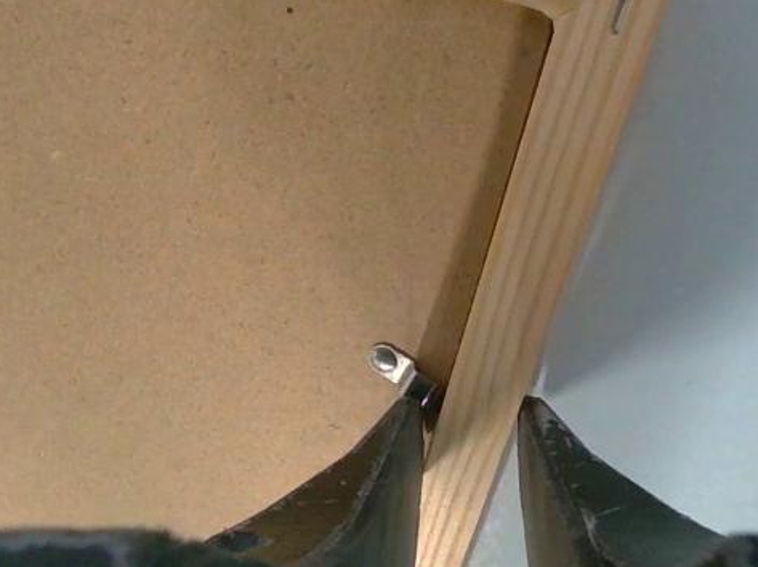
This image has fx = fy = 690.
The gap from the gripper tips to the brown backing board at (x=153, y=152) is around 0.085 m.
